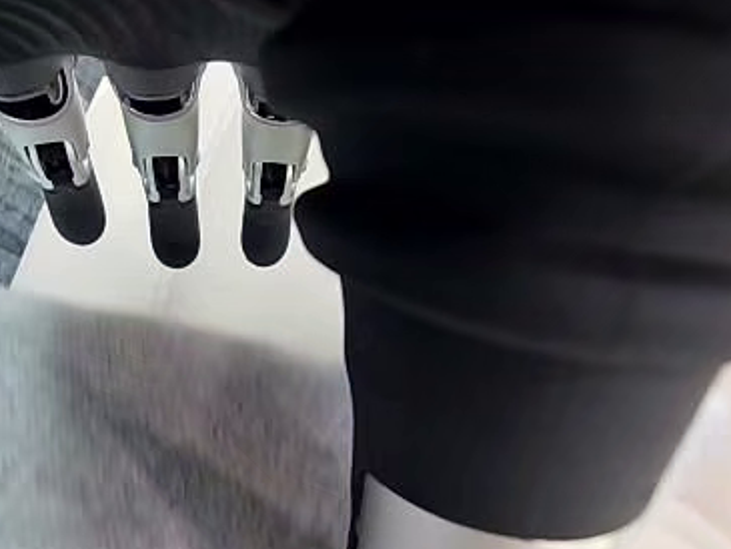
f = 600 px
Q: Nearer to camera: the point at (449, 519), or the point at (253, 129)? Reply in plain English.
A: Pretty sure it's the point at (449, 519).
Q: What is the distance between the camera and the point at (37, 507)? Reply in plain English.
A: The point at (37, 507) sits about 2.9 inches away.
Q: Straight-line distance, the point at (151, 33) to the point at (37, 507)? Reply in plain English.
A: Roughly 2.6 inches.
Q: depth from camera for the point at (151, 33)
Reply in plain English.
A: Maybe 3.2 inches.
